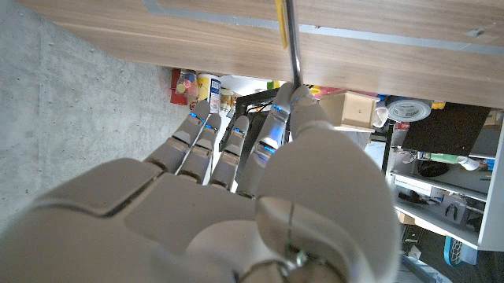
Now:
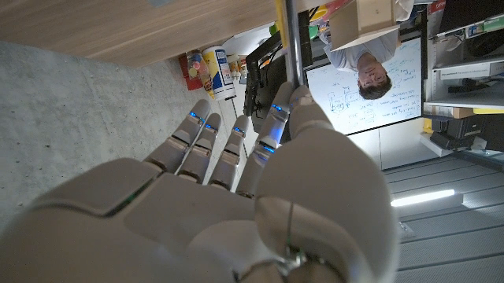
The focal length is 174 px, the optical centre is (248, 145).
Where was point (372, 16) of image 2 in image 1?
[355, 113]
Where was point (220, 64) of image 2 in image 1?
[212, 93]
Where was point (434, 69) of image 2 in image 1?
[391, 173]
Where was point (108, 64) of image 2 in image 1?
[82, 41]
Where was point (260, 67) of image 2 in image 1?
[248, 111]
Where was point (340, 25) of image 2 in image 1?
[327, 108]
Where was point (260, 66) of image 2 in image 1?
[249, 110]
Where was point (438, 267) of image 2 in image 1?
out of view
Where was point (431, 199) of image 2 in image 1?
out of view
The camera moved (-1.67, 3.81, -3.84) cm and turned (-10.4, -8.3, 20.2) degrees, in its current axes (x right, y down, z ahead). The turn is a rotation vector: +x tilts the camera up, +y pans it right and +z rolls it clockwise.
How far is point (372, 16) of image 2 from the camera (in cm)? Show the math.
Match in image 1: (355, 113)
Lens distortion: small, but non-square pixels can throw off triangulation
Estimated depth ~ 53.8 cm
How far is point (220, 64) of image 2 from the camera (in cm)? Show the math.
Match in image 1: (212, 93)
Lens distortion: small, but non-square pixels can throw off triangulation
Estimated depth ~ 80.2 cm
